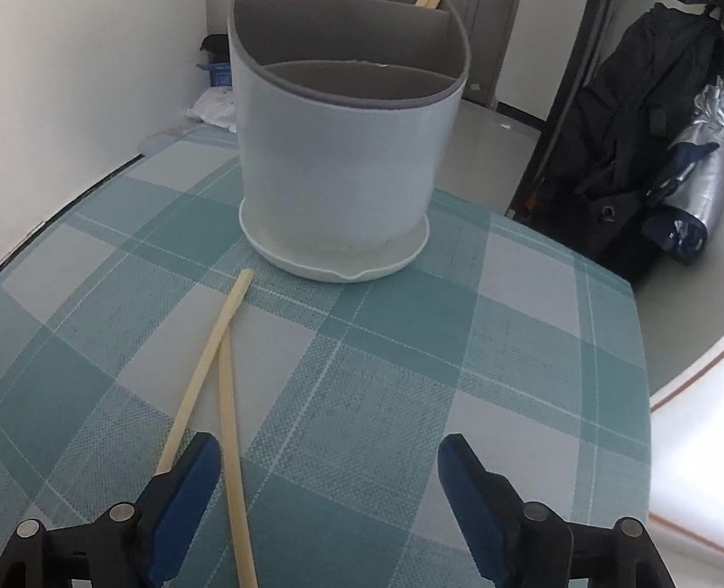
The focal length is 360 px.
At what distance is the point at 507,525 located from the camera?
0.064 m

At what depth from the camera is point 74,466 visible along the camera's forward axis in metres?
0.101

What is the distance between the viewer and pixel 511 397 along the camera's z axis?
159mm

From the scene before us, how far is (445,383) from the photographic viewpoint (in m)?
0.160

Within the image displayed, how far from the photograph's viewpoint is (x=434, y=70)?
15.1 cm

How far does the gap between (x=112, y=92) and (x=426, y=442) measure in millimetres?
1150

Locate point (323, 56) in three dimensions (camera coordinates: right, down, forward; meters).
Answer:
(-0.016, -0.121, 0.152)

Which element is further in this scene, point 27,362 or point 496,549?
point 27,362

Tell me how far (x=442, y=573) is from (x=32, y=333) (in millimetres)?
236

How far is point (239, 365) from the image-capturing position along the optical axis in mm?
150

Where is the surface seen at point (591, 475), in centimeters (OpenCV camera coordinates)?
(11.6, 8.3, 13.4)

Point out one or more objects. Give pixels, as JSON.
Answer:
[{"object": "folded silver umbrella", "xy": [700, 171]}]

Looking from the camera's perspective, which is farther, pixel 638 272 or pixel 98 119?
pixel 98 119

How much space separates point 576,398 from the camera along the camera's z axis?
164mm

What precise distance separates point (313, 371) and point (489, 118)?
2.139m

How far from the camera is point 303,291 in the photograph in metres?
0.185

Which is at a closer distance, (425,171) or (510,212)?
(425,171)

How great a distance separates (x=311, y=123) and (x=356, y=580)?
6.57 inches
